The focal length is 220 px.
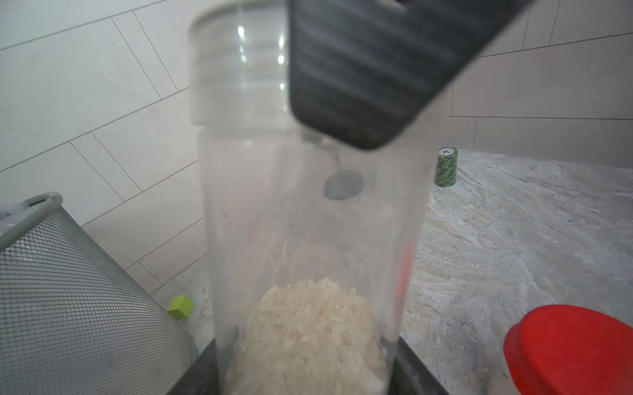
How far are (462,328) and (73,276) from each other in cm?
42.0

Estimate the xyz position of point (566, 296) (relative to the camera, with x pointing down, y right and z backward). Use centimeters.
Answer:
(9.9, 30.8, -26.1)

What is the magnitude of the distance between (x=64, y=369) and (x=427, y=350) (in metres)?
0.369

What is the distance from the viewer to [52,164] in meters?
0.396

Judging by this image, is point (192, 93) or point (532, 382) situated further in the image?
point (192, 93)

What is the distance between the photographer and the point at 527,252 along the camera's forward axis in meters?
0.312

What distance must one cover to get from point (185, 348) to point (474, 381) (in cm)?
35.8

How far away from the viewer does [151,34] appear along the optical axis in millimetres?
419

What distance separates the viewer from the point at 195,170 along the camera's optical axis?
0.531 metres

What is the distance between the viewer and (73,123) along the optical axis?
396 millimetres

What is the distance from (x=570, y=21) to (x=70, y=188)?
940 mm

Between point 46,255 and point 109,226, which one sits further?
point 109,226

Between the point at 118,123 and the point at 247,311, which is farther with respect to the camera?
the point at 118,123

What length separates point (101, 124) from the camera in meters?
0.417

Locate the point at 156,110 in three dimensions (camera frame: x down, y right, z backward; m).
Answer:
(-0.188, -0.312, -0.457)

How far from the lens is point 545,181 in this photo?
1.286 ft

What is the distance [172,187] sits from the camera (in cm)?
51.6

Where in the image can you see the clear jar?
(308, 205)
